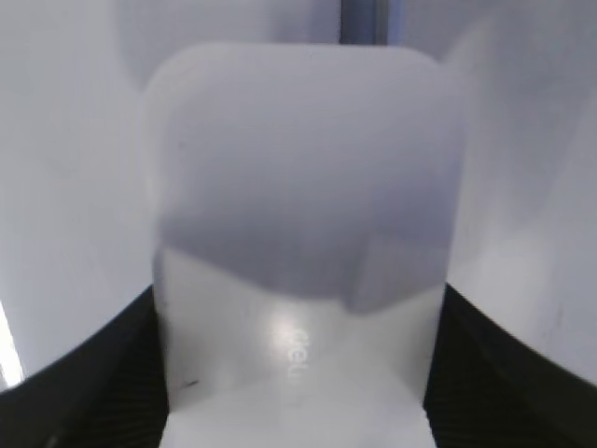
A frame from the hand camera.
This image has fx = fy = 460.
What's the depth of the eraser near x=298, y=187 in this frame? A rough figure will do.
Somewhere near 9 centimeters.

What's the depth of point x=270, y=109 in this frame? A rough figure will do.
Somewhere near 8 centimeters.

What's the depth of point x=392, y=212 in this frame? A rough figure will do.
Somewhere near 9 centimeters.

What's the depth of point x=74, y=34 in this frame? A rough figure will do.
Somewhere near 13 centimeters.

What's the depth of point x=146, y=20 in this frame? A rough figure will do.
Somewhere near 14 centimeters.

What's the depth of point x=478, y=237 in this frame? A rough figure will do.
Somewhere near 18 centimeters.

